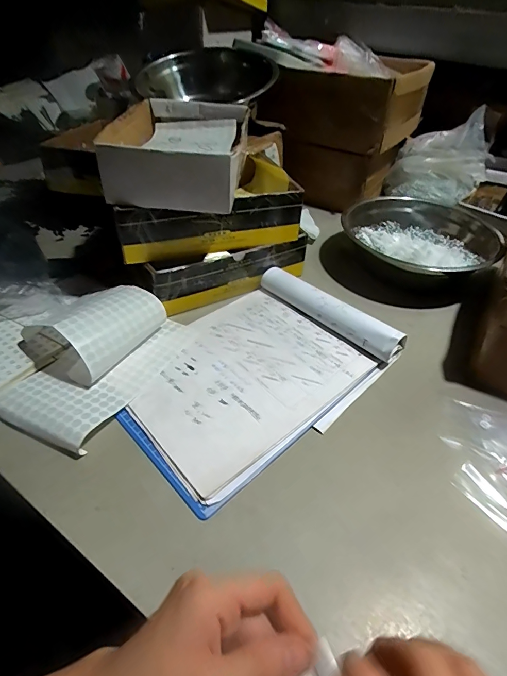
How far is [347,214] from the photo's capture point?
25.70 inches

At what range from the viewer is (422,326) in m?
0.562

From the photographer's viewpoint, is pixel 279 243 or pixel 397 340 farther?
pixel 279 243

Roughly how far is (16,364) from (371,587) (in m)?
0.428

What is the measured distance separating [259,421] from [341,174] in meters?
0.568

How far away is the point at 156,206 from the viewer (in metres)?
0.461

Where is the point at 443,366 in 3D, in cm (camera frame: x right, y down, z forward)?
(24.2, 3.6, 49.6)

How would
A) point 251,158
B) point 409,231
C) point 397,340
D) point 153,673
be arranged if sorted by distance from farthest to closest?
1. point 409,231
2. point 251,158
3. point 397,340
4. point 153,673

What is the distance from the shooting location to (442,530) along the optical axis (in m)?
0.354

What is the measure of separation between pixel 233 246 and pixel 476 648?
47.5 cm

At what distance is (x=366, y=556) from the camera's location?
0.342 metres

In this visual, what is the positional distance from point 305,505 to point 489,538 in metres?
0.163

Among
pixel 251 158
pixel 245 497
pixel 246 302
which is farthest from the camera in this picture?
pixel 251 158

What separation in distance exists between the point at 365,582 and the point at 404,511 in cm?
7.8

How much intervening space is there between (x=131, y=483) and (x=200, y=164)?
332mm

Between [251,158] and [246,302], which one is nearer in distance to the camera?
[246,302]

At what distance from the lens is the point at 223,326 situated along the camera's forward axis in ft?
1.726

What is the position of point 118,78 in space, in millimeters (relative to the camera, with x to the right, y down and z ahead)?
(-373, -716, 1072)

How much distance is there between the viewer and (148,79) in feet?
2.160

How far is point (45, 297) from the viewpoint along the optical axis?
1.732 ft

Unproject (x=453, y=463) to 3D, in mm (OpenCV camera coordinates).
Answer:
(204, 128, 397)

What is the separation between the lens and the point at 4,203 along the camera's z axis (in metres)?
0.749

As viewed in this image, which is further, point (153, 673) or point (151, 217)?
point (151, 217)
